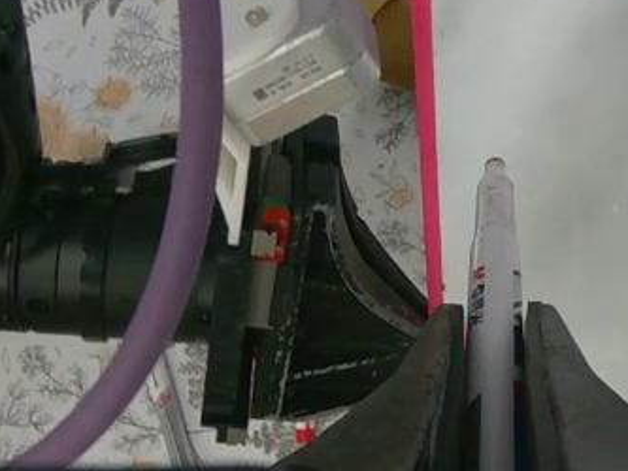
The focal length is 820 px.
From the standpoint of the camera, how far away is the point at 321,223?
0.257 meters

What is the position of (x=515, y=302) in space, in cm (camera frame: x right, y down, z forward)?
(3.3, 1.1, 13.0)

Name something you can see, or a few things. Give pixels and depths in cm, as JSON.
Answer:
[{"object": "slim white marker", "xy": [495, 253], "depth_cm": 14.2}]

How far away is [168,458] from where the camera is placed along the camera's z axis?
0.459m

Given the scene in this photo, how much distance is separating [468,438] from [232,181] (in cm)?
15.0

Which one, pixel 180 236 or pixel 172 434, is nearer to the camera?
pixel 180 236

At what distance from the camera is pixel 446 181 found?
0.914ft

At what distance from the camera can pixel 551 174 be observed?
26.1cm

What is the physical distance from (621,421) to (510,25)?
0.585ft

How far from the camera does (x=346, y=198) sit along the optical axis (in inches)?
11.42

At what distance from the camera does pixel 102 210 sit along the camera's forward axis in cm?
26.9

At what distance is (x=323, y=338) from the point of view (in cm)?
29.3

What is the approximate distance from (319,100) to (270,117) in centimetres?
1.4

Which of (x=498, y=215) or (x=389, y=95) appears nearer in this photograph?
(x=498, y=215)

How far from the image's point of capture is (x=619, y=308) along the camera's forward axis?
275 millimetres

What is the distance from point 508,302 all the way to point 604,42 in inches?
5.37

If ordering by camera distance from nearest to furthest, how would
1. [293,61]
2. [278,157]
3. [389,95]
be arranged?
[293,61] → [278,157] → [389,95]

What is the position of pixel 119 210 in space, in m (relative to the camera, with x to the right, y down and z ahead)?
(-0.057, -0.008, 0.270)
